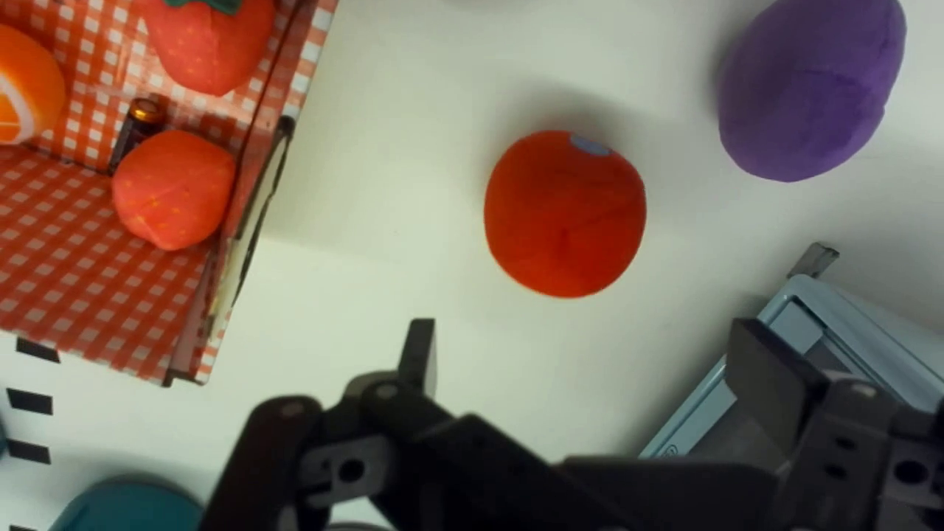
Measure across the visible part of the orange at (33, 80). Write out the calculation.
True size ≈ 4.2 cm
Edges: (33, 40), (33, 137)
Apparent size = 137 − 40 = 97 px
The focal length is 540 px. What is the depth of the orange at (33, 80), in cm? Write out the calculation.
Distance = focal length × true size ÷ apparent size = 540 × 4.2 ÷ 97 = 23.4 cm
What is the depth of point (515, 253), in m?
0.239
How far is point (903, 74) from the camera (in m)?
0.266
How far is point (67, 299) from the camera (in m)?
0.229
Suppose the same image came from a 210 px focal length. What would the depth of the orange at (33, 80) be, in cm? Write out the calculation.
Distance = focal length × true size ÷ apparent size = 210 × 4.2 ÷ 97 = 9.1 cm
